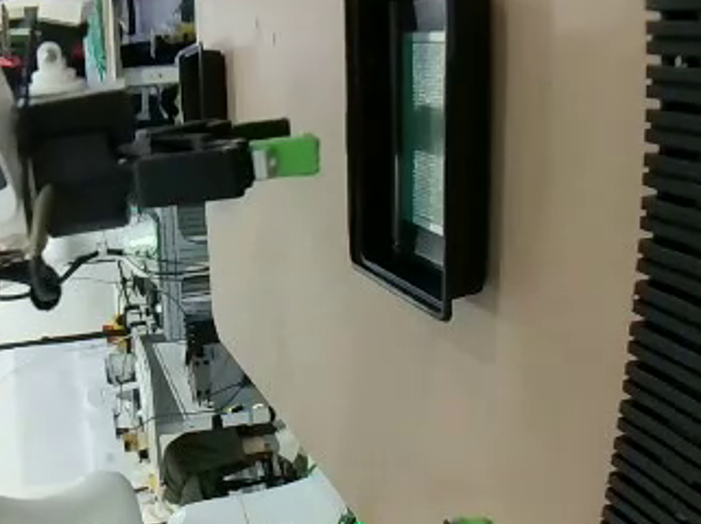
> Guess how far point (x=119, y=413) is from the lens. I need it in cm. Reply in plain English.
Measured from the camera, point (x=119, y=413) is 268.3 centimetres away.
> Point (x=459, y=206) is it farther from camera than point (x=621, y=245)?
Yes.
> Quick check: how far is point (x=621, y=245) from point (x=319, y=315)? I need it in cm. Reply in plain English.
Point (x=621, y=245) and point (x=319, y=315) sit about 40.6 centimetres from each other.
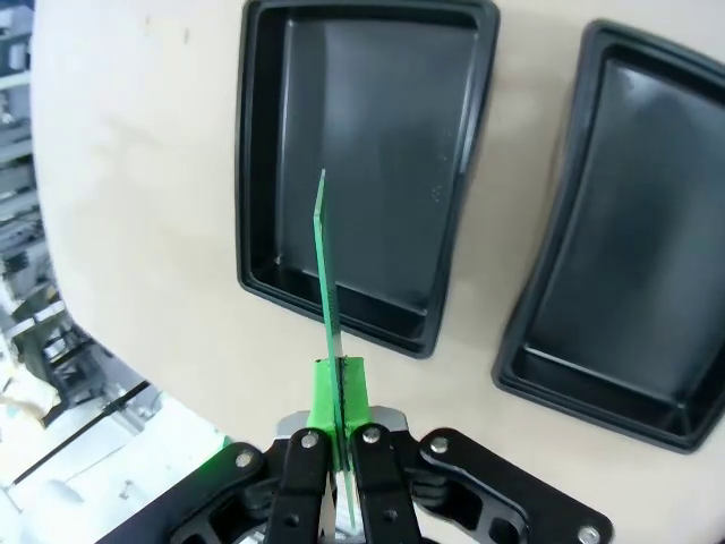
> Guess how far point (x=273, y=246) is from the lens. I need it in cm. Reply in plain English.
Measured from the camera, point (x=273, y=246) is 27.4 centimetres away.
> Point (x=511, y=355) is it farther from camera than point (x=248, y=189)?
No.
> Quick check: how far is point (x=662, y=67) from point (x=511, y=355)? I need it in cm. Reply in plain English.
Point (x=662, y=67) and point (x=511, y=355) sit about 16.0 centimetres from each other.
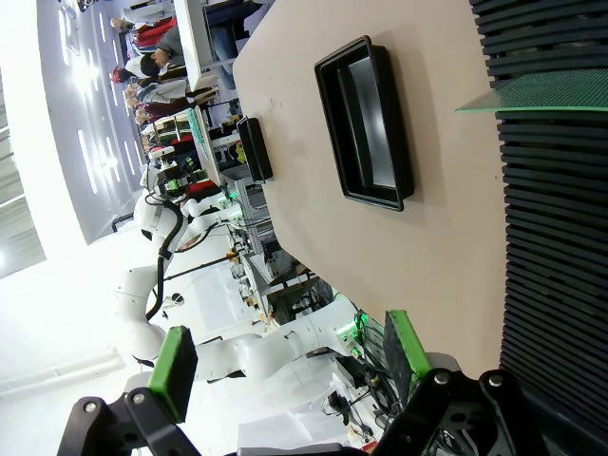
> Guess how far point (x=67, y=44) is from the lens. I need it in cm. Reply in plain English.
Measured from the camera, point (x=67, y=44) is 366.2 centimetres away.
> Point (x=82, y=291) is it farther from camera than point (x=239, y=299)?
Yes.
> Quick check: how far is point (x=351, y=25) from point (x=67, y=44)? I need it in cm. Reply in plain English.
Point (x=351, y=25) and point (x=67, y=44) sit about 549.6 centimetres from each other.
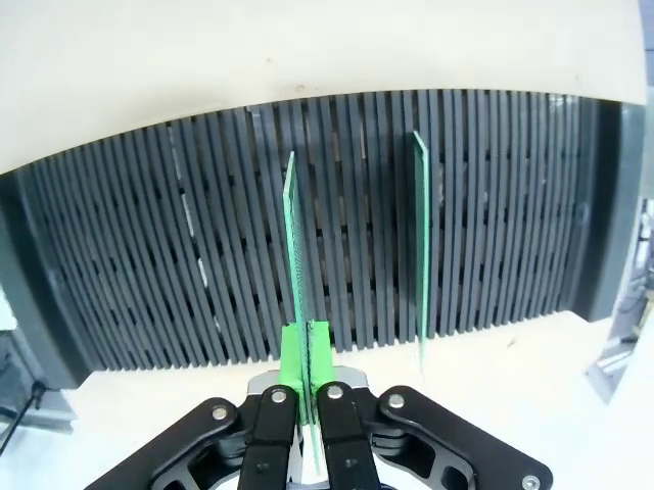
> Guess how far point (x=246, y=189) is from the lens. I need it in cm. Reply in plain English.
Measured from the camera, point (x=246, y=189) is 21.6 centimetres away.
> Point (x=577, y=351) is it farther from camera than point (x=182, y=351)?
Yes.
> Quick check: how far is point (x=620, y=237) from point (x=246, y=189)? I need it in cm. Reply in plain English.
Point (x=620, y=237) and point (x=246, y=189) sit about 27.3 centimetres from each other.
